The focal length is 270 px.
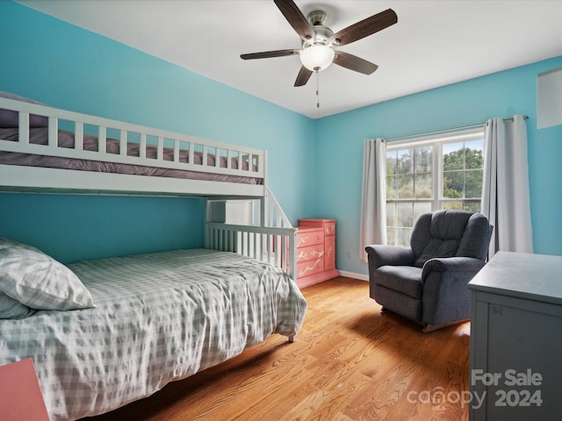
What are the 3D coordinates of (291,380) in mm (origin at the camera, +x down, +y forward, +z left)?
(1000, 1603, -59)

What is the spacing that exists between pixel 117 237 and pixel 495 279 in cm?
264

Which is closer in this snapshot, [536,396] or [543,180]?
[536,396]

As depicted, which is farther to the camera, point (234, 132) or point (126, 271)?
point (234, 132)

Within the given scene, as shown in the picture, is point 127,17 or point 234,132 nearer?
point 127,17

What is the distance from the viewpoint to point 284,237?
2.15 m

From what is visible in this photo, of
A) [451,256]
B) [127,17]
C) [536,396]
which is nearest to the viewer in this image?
[536,396]

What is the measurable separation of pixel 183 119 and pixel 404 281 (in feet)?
8.53

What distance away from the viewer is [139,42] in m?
2.37

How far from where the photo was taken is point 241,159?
2.15 metres

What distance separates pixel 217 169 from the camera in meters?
1.97

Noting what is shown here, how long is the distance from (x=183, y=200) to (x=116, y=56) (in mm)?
1382

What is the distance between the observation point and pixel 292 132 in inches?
158

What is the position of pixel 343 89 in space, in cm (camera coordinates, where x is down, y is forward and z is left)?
(-143, 320, -74)

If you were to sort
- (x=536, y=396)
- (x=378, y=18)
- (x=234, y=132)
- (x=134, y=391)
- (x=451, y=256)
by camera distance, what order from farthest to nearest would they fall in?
1. (x=234, y=132)
2. (x=451, y=256)
3. (x=378, y=18)
4. (x=134, y=391)
5. (x=536, y=396)

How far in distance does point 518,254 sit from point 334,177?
267cm

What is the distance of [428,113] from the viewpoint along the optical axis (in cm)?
327

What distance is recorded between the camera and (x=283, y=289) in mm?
1916

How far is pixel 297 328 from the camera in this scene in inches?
76.1

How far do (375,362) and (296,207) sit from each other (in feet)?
8.37

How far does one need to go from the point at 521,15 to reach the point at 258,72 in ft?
7.05

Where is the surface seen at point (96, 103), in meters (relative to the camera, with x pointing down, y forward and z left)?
(-0.89, 2.27, 1.54)

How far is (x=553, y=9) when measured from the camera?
1.89m
